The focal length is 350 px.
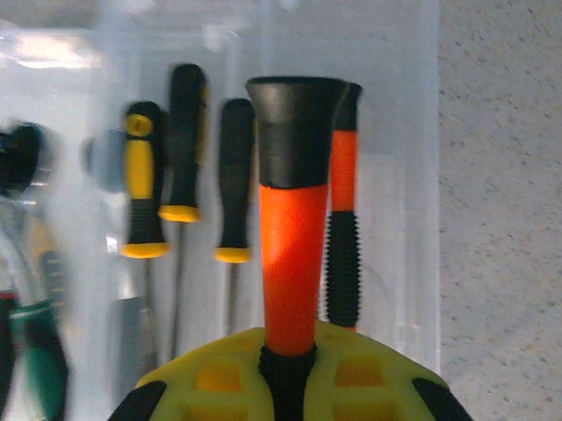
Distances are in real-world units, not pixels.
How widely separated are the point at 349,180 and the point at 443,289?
155mm

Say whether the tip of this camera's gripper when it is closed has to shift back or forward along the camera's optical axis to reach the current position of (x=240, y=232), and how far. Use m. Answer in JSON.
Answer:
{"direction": "forward", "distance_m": 0.034}

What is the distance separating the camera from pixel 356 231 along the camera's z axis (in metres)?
0.130

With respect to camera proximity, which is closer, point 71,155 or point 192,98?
point 192,98

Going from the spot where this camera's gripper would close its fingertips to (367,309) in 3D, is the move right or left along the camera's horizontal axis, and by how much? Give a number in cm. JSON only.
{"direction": "right", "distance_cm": 5.8}

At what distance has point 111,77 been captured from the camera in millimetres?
261

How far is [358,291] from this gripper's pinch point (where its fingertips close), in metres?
0.045

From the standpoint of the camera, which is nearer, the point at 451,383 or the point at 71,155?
the point at 451,383

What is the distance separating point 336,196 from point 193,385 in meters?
0.085

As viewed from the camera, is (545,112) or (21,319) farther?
(545,112)

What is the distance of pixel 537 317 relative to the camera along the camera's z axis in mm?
236

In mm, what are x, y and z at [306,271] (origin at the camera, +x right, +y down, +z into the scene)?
(4, 10, 60)

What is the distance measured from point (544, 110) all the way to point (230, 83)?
0.231 meters

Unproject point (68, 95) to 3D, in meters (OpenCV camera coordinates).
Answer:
(-0.162, -0.090, 0.259)

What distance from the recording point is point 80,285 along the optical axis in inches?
9.72

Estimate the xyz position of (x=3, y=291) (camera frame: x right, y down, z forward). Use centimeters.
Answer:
(-13.2, 3.7, 16.1)

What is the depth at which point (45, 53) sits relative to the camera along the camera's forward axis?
0.869ft

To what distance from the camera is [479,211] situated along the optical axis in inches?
9.57

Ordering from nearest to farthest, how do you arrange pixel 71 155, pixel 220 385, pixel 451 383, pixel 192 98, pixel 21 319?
pixel 220 385 < pixel 192 98 < pixel 21 319 < pixel 451 383 < pixel 71 155

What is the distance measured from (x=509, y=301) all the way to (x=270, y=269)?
0.244 m

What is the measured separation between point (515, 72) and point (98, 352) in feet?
1.198

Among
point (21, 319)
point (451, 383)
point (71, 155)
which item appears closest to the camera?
point (21, 319)

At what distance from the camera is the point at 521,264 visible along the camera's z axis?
23.9 centimetres

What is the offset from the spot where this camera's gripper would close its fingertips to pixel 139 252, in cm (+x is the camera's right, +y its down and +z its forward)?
(-5.6, -2.0, 3.7)

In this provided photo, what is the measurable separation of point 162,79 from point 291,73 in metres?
0.099

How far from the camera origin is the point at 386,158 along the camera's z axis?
249 mm

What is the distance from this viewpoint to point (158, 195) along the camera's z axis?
0.131 meters
